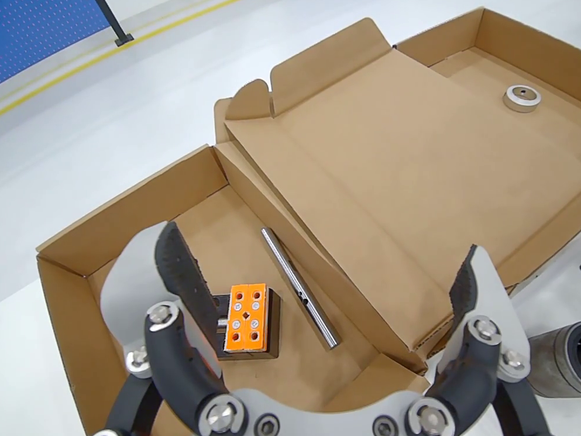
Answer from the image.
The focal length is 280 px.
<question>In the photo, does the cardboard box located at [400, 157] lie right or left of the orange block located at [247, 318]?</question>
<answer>right</answer>
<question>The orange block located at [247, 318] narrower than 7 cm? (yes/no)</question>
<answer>yes</answer>
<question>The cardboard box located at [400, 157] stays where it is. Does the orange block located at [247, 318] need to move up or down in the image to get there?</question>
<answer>up</answer>
